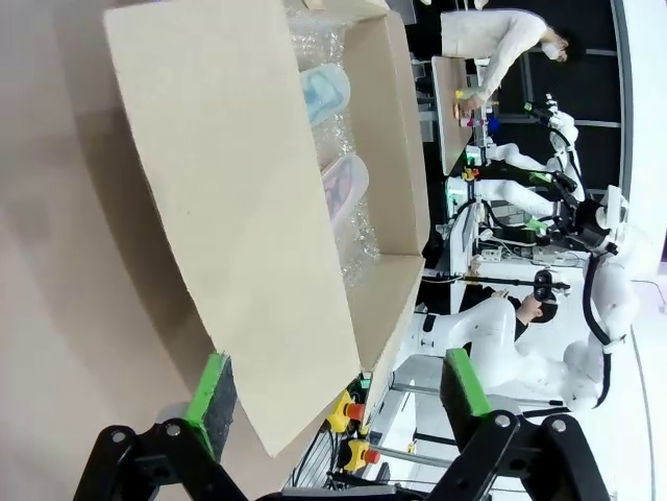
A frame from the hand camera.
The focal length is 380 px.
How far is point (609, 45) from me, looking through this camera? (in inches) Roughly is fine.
Approx. 116 inches
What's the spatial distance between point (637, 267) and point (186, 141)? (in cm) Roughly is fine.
Approx. 83 centimeters
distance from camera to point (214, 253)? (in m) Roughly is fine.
Approx. 0.22 meters
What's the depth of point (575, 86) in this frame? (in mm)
Approx. 3441 millimeters
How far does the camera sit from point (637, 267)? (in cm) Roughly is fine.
Approx. 61 centimeters
